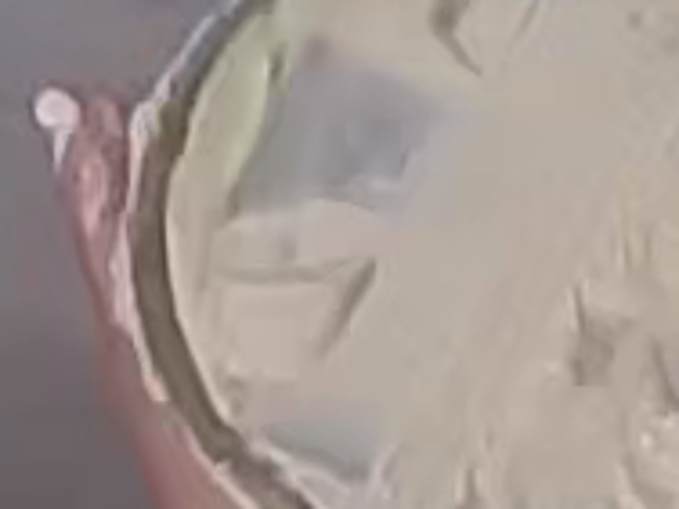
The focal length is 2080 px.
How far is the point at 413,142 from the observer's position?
40.1 cm

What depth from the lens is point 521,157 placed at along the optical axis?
1.302 ft

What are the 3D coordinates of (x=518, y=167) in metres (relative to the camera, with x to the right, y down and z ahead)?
(0.034, -0.017, 0.396)

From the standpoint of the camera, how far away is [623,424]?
37.3 cm

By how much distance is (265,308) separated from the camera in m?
0.39

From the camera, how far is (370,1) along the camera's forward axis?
41.1 cm

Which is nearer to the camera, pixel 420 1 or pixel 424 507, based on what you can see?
pixel 424 507

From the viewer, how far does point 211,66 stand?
0.40 meters

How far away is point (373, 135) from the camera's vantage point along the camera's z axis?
40.2 cm

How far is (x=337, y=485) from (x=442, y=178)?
0.213ft

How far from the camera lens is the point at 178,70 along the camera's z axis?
39.9 centimetres

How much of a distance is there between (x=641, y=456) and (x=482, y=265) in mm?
48

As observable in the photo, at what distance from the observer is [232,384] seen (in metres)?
0.38

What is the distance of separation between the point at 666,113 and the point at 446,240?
0.05 meters

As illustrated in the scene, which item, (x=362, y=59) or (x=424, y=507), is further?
(x=362, y=59)

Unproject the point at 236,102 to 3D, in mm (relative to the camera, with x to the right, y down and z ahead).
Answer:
(-20, -29, 403)

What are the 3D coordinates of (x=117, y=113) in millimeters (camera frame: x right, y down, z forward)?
(-42, -26, 396)

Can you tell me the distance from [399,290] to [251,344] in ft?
0.10

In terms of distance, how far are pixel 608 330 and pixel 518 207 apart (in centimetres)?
3.0
